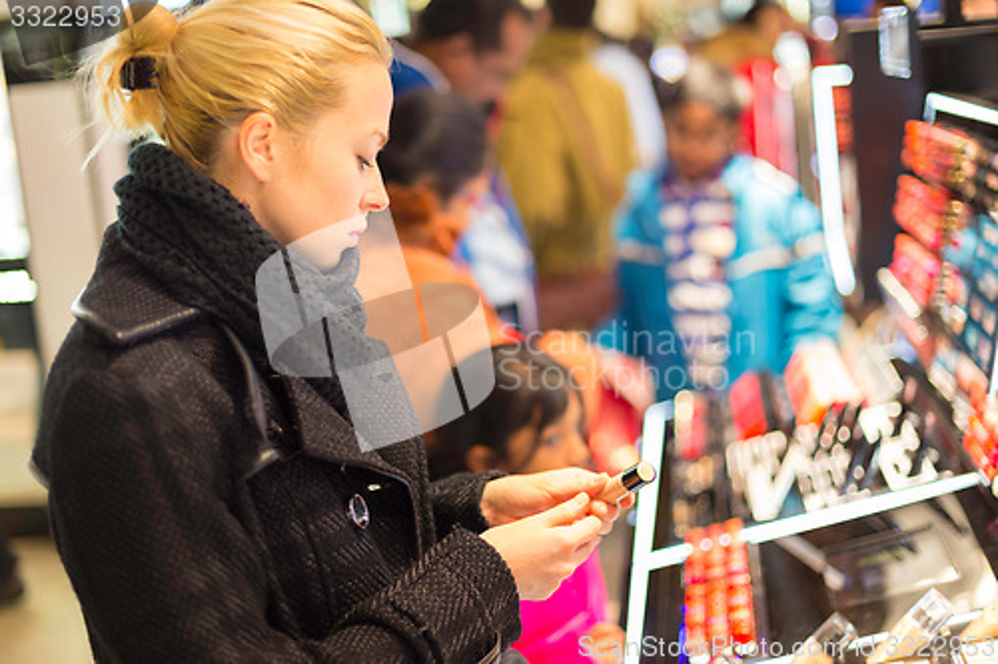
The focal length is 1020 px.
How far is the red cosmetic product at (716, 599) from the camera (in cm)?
153.4
